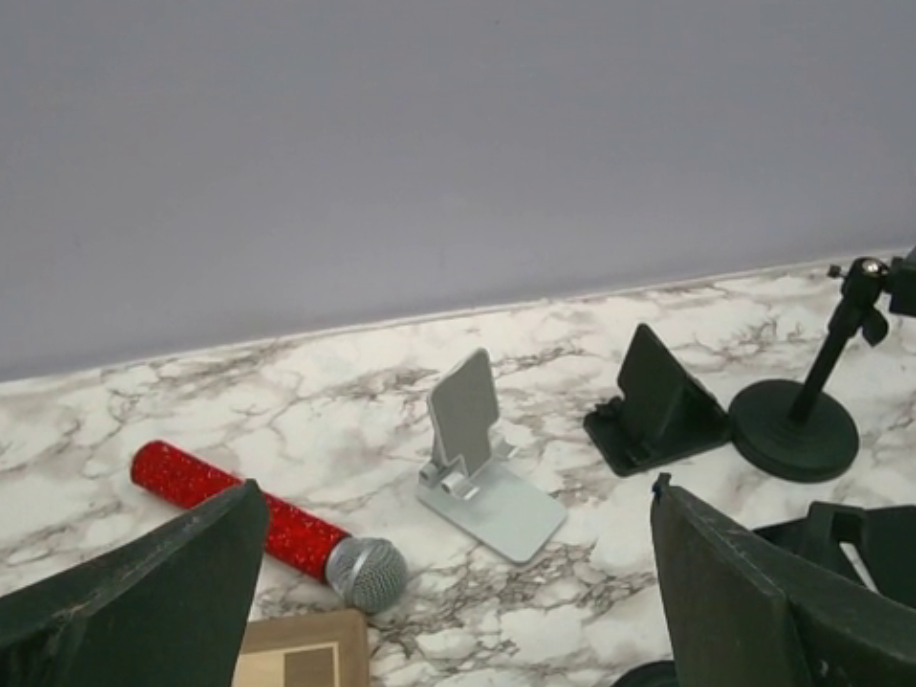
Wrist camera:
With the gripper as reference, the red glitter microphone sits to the left.
